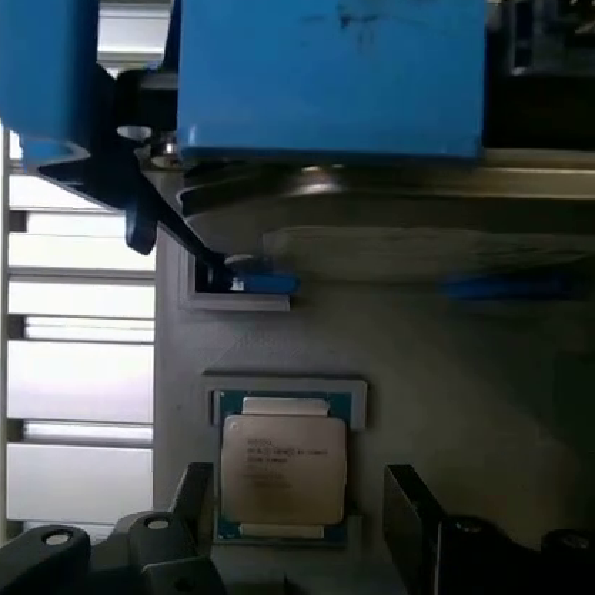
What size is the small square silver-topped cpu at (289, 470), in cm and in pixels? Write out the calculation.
Real size: about 4.1 cm
Endpoints: (221, 470), (346, 470)
Apparent size = 346 - 221 = 125 px
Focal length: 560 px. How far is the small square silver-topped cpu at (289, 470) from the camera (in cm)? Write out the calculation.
Depth = focal length * real size / apparent size = 560 * 4.1 / 125 = 18.4 cm
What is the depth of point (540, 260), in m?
0.118
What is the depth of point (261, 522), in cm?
18.7
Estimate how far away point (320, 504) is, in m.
0.186
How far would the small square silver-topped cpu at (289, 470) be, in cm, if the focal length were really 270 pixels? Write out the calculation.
Depth = focal length * real size / apparent size = 270 * 4.1 / 125 = 8.9 cm
